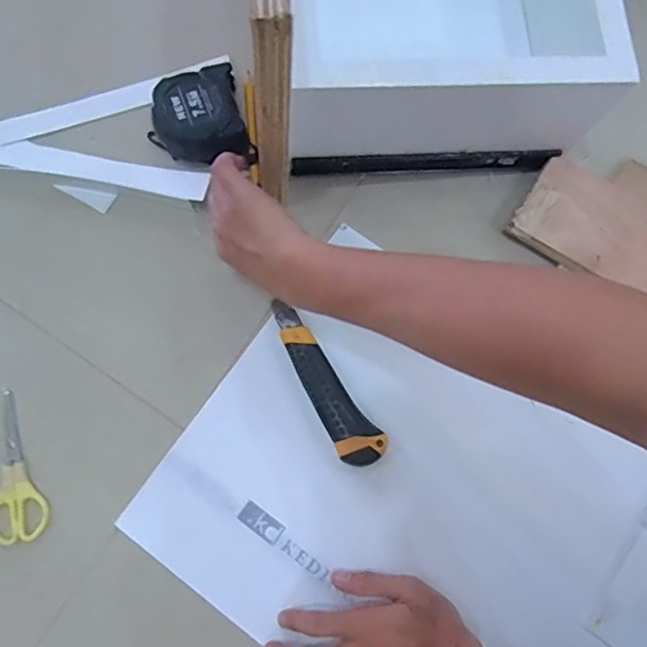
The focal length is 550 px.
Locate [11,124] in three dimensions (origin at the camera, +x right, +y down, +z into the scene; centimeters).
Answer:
(-31.0, -19.8, 55.1)

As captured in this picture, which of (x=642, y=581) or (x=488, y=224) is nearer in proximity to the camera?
(x=642, y=581)

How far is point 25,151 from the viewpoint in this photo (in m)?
0.54

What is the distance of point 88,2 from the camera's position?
22.93 inches

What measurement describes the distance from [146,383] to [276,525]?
169 mm

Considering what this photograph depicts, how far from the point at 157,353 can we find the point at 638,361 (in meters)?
0.40

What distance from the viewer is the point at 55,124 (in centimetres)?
55.1

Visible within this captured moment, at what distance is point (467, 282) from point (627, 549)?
309 millimetres

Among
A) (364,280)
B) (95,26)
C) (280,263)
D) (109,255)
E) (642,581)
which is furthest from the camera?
(95,26)

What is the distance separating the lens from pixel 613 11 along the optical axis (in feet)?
1.35

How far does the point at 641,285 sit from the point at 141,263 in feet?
1.46

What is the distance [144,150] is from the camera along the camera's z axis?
1.786 ft

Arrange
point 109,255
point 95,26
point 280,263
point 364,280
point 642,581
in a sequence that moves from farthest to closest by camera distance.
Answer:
point 95,26, point 109,255, point 642,581, point 280,263, point 364,280

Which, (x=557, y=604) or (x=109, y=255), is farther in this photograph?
(x=109, y=255)

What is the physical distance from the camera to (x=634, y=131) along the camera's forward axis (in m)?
0.81

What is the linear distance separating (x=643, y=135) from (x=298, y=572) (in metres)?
0.77

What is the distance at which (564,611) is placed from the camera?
17.63 inches

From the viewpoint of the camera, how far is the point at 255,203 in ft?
1.34

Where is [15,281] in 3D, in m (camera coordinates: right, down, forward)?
(-0.286, -0.039, 0.515)

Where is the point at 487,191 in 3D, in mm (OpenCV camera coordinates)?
(156, -126, 527)

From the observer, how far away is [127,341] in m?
0.51

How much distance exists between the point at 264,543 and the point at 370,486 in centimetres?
10.0

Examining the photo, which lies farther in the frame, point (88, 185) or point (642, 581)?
point (88, 185)
